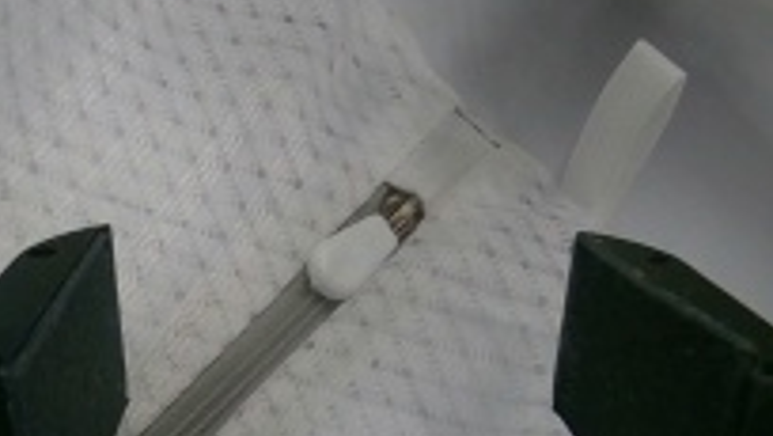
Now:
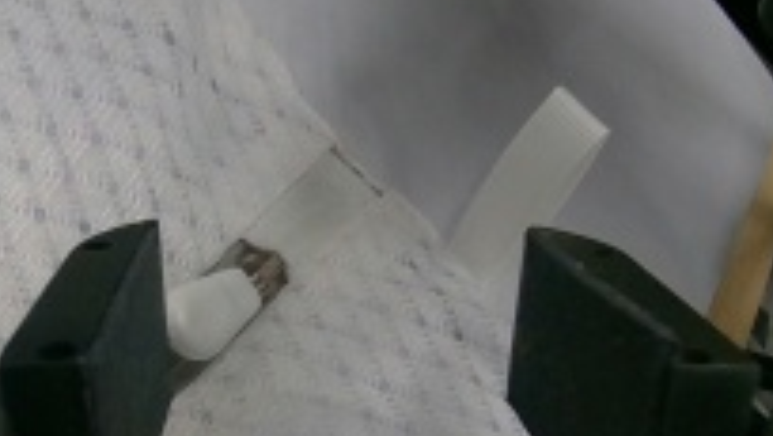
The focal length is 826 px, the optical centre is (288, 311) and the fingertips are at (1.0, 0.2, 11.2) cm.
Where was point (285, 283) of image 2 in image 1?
[422, 218]
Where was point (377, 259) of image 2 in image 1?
[498, 197]
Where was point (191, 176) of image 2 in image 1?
[341, 132]
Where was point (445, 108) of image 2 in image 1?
[557, 68]
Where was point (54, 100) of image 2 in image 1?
[234, 79]
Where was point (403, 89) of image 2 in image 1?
[518, 54]
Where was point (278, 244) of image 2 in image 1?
[416, 186]
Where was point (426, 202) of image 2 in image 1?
[540, 150]
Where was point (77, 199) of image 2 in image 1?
[255, 152]
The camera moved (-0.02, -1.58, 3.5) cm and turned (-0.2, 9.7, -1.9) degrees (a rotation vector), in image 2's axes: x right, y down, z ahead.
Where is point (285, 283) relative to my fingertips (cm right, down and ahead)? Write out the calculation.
Same point in image 1: (422, 218)
Lens distortion: small
Without the rotation = (422, 218) rotated by (0.2, -9.7, 1.9) degrees = (284, 218)
Shift in y = 218 − 283 = -65 px
Pixels from centre = 218 − 311 = -93 px
Depth = (focal length × move down − pixels from centre × move ahead) ÷ shift = (826 × (-1.58) − (-93) × 3.5) ÷ (-65) = (-1305.08 − (-325.5)) ÷ (-65) = -979.58 ÷ (-65) = 15.1 cm
Right of the camera = (x − centre x) × depth ÷ focal length = (285 − 288) × 15.1 ÷ 826 = -0.1 cm
Down from the camera = (y − centre y) × depth ÷ focal length = (283 − 311) × 15.1 ÷ 826 = -0.5 cm
Offset = (right, down, depth) − fingertips = (-0.1, -0.5, 15.1) − (1.0, 0.2, 11.2) = (-1.1, -0.7, 3.9) cm
Between the fingers? no
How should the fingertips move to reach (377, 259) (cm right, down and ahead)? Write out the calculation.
Same point in image 1: (498, 197)
Lens distortion: small
Without the rotation = (498, 197) rotated by (0.2, -9.7, 1.9) degrees = (358, 202)
Shift in y = 202 − 259 = -57 px
Pixels from centre = 202 − 311 = -109 px
Depth = (focal length × move down − pixels from centre × move ahead) ÷ shift = (826 × (-1.58) − (-109) × 3.5) ÷ (-57) = (-1305.08 − (-381.5)) ÷ (-57) = -923.58 ÷ (-57) = 16.2 cm
Right of the camera = (x − centre x) × depth ÷ focal length = (377 − 288) × 16.2 ÷ 826 = 1.7 cm
Down from the camera = (y − centre y) × depth ÷ focal length = (259 − 311) × 16.2 ÷ 826 = -1.0 cm
Offset = (right, down, depth) − fingertips = (1.7, -1.0, 16.2) − (1.0, 0.2, 11.2) = (0.7, -1.2, 5.0) cm
Between the fingers? no
